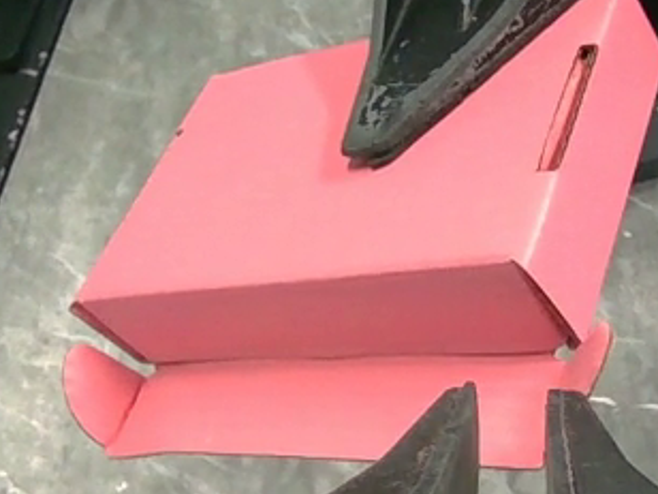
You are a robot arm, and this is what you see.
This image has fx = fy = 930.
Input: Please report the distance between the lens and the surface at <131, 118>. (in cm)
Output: About 53.2 cm.
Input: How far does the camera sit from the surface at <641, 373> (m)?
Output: The depth is 0.465 m.
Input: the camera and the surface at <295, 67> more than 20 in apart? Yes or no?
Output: No
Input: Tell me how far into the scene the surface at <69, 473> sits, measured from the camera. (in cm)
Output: Roughly 44.4 cm from the viewpoint.
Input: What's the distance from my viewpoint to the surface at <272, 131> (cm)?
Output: Roughly 23.6 cm from the viewpoint.
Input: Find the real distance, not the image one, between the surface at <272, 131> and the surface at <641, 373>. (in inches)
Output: Best guess: 12.0 in.
